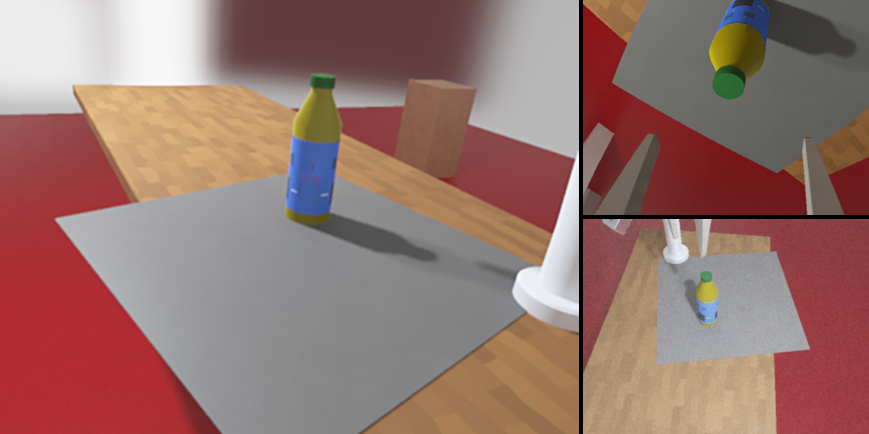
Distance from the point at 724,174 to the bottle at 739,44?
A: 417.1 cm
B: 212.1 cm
B

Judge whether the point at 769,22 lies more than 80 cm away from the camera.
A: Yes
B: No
B

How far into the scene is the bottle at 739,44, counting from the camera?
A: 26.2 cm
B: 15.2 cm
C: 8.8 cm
A

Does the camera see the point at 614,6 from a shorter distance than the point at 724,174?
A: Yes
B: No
A

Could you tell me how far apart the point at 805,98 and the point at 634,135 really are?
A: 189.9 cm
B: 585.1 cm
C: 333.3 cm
A

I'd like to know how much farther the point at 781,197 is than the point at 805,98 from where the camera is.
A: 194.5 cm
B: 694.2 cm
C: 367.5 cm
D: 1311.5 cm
A

